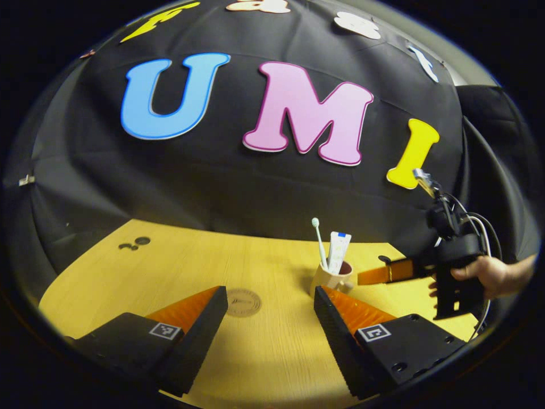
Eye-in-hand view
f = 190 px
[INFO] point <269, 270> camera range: 17.8 inches
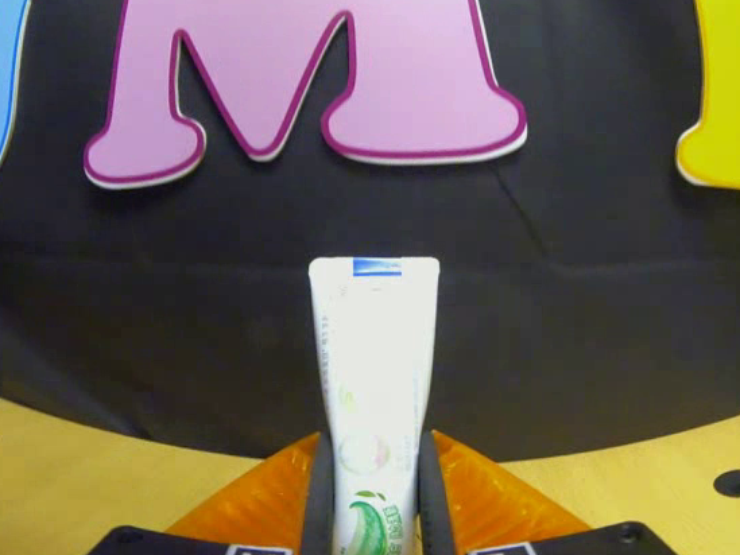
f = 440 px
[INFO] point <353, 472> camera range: 4.7 inches
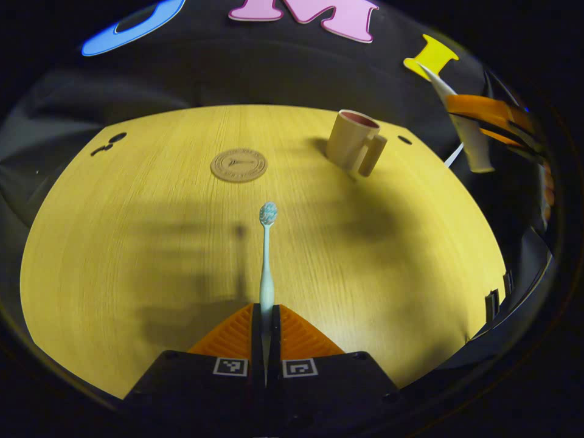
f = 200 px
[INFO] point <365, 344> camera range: 6.1 inches
